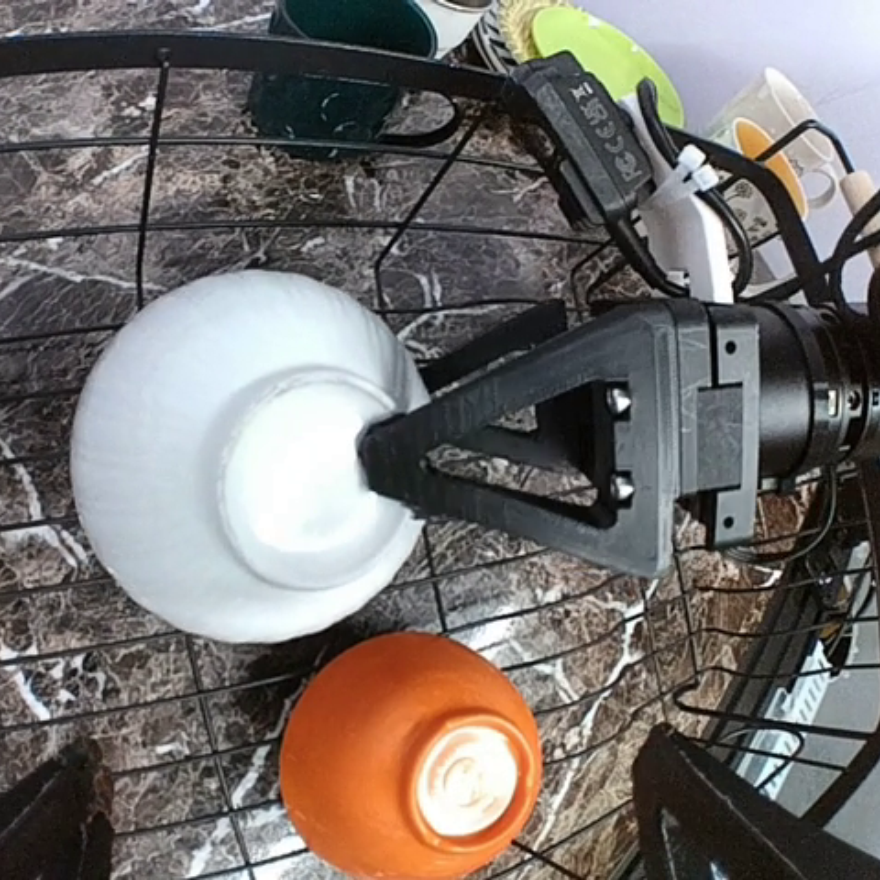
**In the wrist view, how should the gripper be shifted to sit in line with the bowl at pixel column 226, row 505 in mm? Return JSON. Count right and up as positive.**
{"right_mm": -34, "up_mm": 15}

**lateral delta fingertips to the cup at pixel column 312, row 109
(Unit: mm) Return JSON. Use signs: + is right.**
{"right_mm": -29}

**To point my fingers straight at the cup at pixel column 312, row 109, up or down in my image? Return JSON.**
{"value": "up"}

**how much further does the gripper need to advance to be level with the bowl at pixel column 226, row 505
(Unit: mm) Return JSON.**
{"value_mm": 64}

